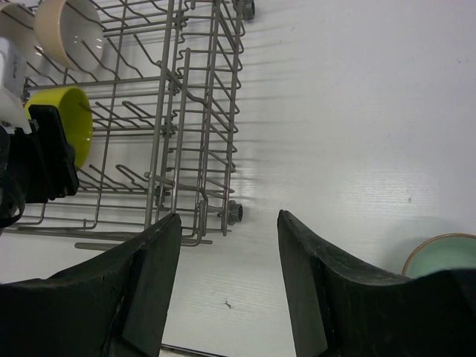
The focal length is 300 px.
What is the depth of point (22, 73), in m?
0.238
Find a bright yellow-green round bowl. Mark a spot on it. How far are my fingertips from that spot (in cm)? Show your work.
Where the fingertips would meet: pixel (229, 218), depth ≈ 14.9 cm
Bright yellow-green round bowl: pixel (70, 100), depth ≈ 36.1 cm
Ahead = object depth - fingertip depth = 36.1 - 14.9 = 21.2 cm
Right of the fingertips ≈ -20.5 cm
Down from the fingertips ≈ -11.9 cm
Distance = sqrt(ahead^2 + right^2 + down^2) = sqrt(21.2^2 + (-20.5)^2 + (-11.9)^2) = 31.8 cm
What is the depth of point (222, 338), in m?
0.422
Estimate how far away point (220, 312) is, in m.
0.427
